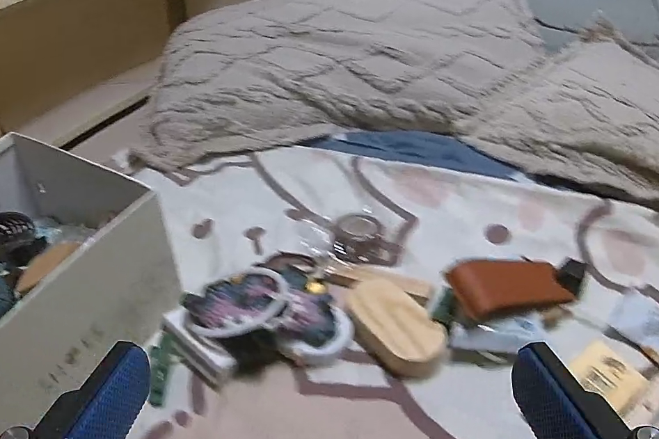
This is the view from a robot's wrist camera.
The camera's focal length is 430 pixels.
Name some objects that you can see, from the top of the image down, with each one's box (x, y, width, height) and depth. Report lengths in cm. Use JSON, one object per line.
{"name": "brown leather case", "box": [445, 260, 130, 62], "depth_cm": 28.1}
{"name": "white ring", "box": [185, 266, 105, 74], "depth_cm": 30.2}
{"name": "wooden oval block", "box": [346, 278, 101, 98], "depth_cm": 29.9}
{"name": "white ring", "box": [279, 304, 75, 63], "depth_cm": 29.6}
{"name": "white small box", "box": [164, 307, 73, 81], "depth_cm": 28.1}
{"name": "light blue plastic packet", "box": [448, 312, 98, 44], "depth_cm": 27.1}
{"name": "yellow small box", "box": [569, 340, 80, 77], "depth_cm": 23.2}

